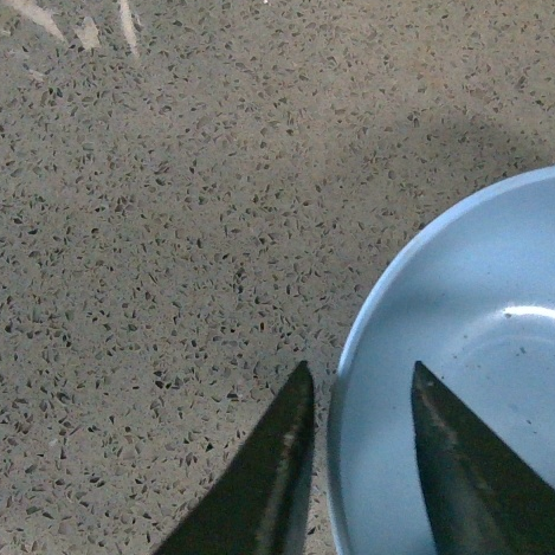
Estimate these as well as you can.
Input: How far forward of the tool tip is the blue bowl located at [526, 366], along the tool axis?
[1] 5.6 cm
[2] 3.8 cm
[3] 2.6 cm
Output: 2
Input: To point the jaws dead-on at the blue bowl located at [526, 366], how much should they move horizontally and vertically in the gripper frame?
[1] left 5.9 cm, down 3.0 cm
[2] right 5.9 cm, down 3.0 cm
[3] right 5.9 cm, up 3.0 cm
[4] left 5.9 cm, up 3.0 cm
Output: 2
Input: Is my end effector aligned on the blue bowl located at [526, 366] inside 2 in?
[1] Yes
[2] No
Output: 2
